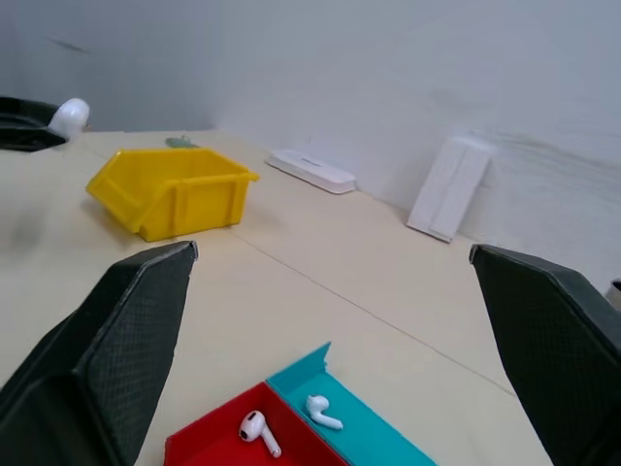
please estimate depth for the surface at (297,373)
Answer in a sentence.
The surface at (297,373) is at a depth of 11.3 in.
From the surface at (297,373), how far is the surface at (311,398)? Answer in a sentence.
The straight-line distance between the surface at (297,373) and the surface at (311,398) is 0.8 in.
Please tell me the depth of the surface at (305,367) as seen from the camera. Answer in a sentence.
From where the picture was taken, the surface at (305,367) is about 11.5 in away.
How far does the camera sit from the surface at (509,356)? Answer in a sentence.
The camera is separated from the surface at (509,356) by 3.2 in.
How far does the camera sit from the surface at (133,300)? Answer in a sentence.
In this image, the depth of the surface at (133,300) is roughly 2.6 in.
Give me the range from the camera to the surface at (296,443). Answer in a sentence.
From where the picture was taken, the surface at (296,443) is about 9.3 in away.
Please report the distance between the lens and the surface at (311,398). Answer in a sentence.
In camera coordinates, the surface at (311,398) has a depth of 11.0 in.
